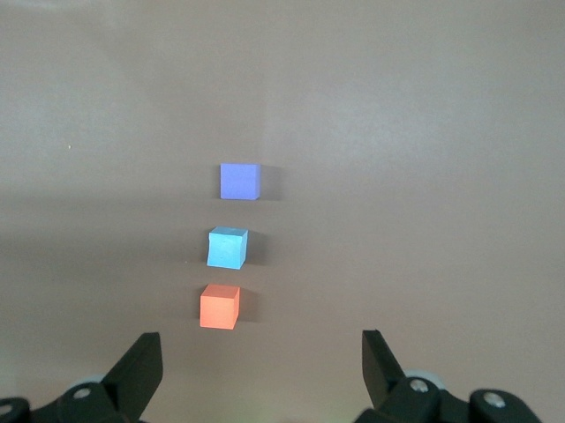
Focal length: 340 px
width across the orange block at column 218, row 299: 6.9 cm
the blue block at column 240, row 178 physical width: 6.6 cm
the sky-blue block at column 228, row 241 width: 6.4 cm
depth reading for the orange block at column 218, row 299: 61.6 cm
